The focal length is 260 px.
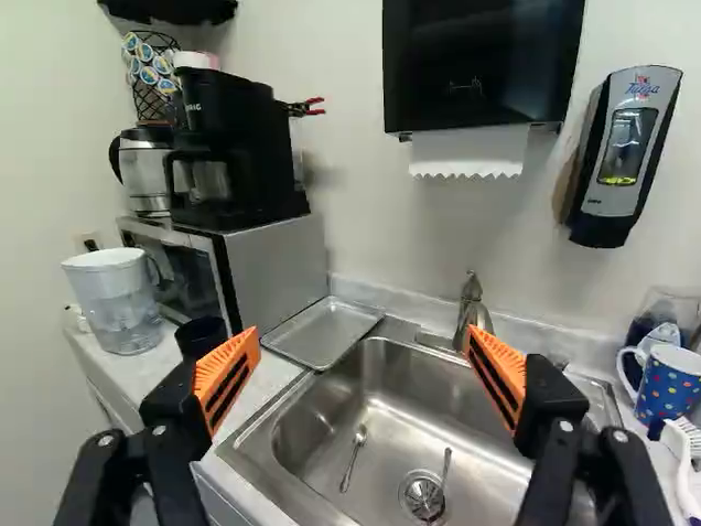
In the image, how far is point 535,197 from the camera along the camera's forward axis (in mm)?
584

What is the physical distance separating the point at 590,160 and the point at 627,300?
0.338 metres

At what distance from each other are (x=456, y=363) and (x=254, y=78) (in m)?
1.078

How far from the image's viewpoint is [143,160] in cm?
73.5

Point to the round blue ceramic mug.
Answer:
[669,387]

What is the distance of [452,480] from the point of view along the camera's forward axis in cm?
56.9

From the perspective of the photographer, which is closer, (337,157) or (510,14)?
(510,14)

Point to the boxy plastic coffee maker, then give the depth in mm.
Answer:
(258, 146), 646 mm

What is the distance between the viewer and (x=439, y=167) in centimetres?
49.7

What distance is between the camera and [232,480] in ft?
1.322

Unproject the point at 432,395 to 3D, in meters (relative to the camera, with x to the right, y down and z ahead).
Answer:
(0.222, 0.357, 0.683)

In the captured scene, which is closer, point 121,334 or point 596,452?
point 596,452

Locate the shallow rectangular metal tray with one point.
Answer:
[320, 332]

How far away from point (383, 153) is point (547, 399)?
29.04 inches

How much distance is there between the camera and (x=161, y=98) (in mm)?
893

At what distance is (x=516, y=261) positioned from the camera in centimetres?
64.3

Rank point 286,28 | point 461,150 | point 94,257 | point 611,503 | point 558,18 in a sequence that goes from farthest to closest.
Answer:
1. point 286,28
2. point 94,257
3. point 461,150
4. point 558,18
5. point 611,503

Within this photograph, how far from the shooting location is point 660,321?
0.465 meters

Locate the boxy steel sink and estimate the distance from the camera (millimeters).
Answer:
(247, 457), 436 millimeters

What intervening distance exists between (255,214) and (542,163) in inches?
26.47

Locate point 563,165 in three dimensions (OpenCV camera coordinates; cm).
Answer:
(45.3, -20.6, 54.0)
